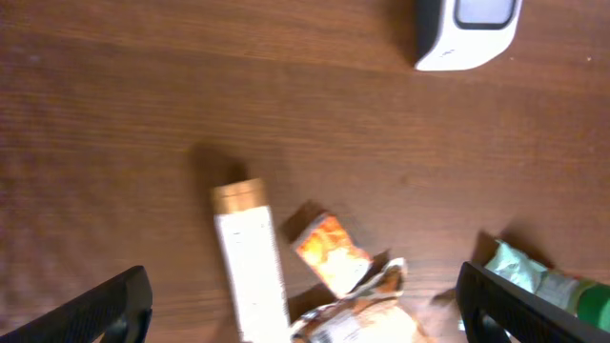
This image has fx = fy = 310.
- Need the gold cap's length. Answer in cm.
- 4.5 centimetres
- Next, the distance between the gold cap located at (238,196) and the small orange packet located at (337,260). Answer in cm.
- 12.2 centimetres
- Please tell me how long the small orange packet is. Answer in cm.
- 7.9 centimetres
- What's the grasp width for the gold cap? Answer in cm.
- 2.6 centimetres
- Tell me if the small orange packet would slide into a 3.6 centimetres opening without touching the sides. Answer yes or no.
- No
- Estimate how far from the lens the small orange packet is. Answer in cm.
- 31.6 centimetres
